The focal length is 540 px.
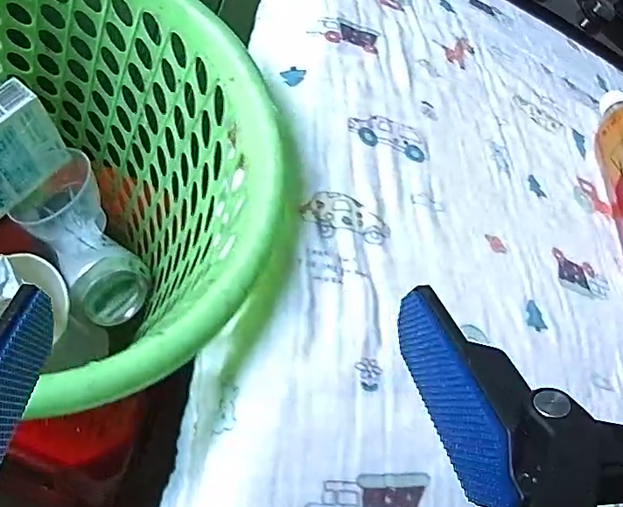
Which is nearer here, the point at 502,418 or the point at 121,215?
the point at 502,418

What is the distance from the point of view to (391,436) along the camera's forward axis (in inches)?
8.86

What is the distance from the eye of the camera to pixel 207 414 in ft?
0.700

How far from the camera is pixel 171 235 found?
0.353 metres

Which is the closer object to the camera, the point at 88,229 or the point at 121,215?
the point at 88,229

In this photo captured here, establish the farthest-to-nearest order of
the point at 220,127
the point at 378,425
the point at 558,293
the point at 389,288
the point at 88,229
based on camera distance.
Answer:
the point at 88,229, the point at 558,293, the point at 220,127, the point at 389,288, the point at 378,425

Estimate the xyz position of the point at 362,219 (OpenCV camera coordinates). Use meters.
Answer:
(0.026, -0.017, 0.274)

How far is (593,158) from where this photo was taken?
1.339 ft

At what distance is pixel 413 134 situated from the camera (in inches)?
12.67

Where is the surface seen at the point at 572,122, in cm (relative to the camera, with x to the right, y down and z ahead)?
(23.1, -10.2, 42.2)

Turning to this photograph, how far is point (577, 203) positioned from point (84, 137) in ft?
1.223

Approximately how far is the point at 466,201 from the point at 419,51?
13.1 centimetres

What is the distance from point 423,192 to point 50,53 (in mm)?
256

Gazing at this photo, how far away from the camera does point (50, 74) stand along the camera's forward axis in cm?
32.6

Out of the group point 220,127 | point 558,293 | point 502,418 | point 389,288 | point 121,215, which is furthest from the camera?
point 121,215

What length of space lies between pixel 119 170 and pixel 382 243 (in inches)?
8.59

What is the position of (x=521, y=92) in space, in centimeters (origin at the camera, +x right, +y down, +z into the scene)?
(17.6, -12.3, 40.7)

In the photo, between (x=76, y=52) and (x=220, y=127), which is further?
(x=76, y=52)

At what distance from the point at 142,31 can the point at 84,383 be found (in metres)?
0.221

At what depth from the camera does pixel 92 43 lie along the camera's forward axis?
309 mm

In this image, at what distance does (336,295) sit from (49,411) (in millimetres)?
133

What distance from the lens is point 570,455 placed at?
0.072 metres

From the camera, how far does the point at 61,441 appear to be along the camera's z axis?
372 mm
